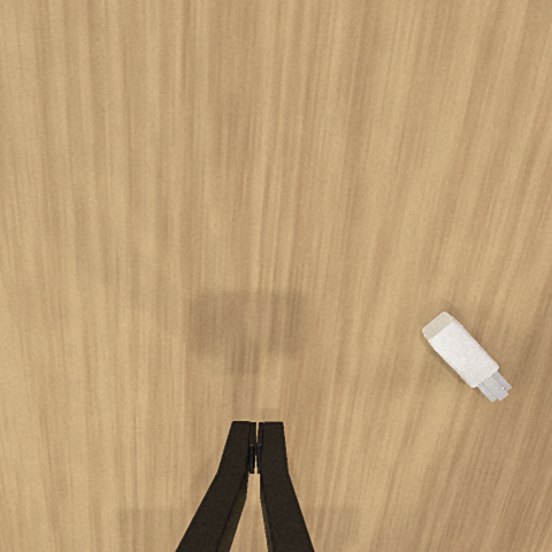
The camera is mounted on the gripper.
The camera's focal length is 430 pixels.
Between the point at column 131, row 370 and the plug at pixel column 466, row 355, the closer to the fingers is the point at column 131, row 370.
Compared with the jaws, the point at column 7, row 100 is off to the left.
Counting only the direction the gripper points, the point at column 7, row 100 is ahead of the jaw tips by 24 mm.
Pointing the TCP at the point at column 7, row 100 means moving it in the image up.
